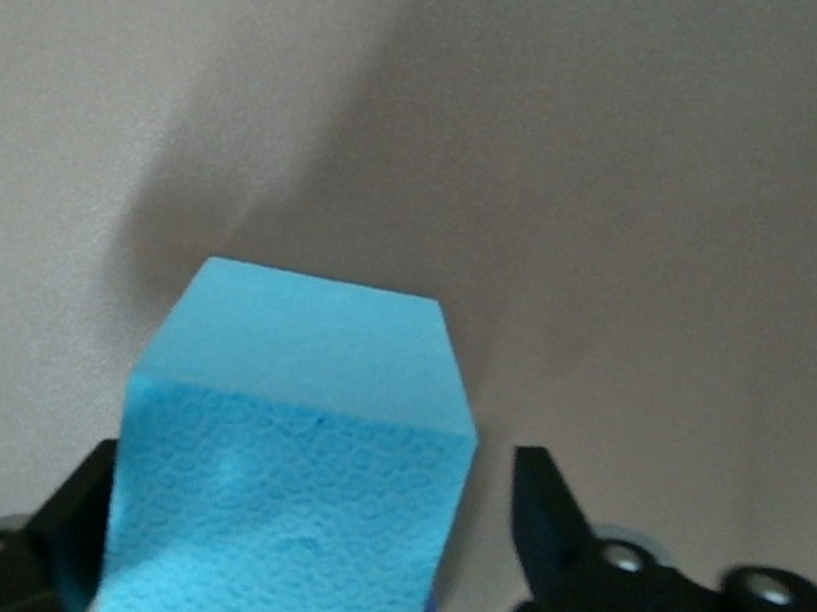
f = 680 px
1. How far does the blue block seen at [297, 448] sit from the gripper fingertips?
Around 5.6 centimetres
